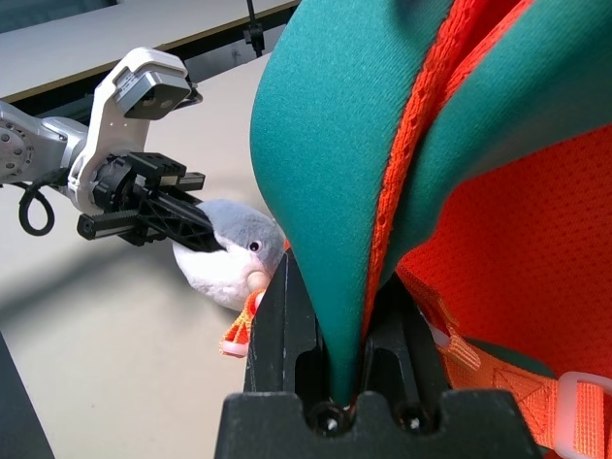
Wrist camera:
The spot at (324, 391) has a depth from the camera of 88 mm.
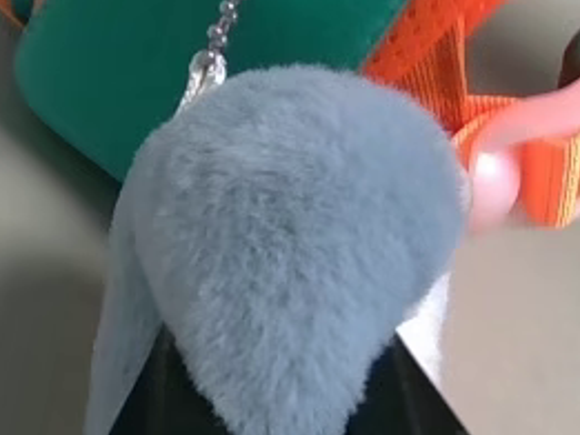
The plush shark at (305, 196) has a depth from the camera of 102 mm.
